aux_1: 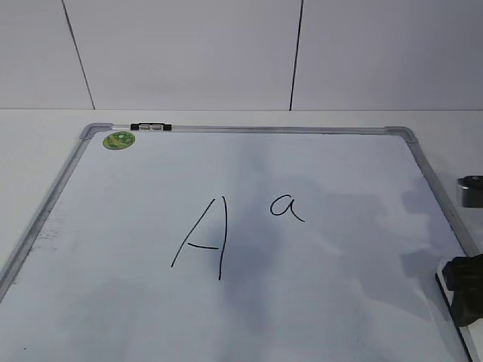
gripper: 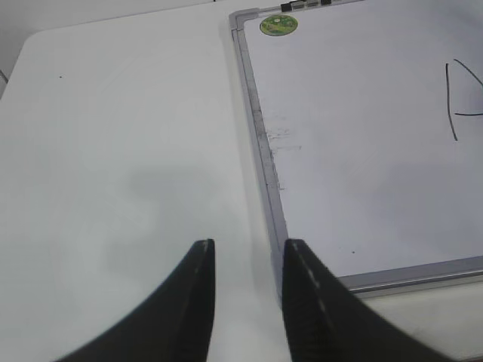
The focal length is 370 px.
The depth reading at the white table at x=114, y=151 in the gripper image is 0.431 m.
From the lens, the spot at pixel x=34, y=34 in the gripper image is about 0.618 m away.
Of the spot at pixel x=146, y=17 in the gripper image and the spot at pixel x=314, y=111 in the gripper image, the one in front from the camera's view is the spot at pixel x=314, y=111 in the gripper image.
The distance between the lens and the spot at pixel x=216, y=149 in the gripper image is 0.416 m.
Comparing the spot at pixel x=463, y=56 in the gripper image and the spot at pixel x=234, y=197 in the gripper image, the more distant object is the spot at pixel x=463, y=56 in the gripper image.
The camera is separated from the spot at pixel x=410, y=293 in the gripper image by 0.299 m.
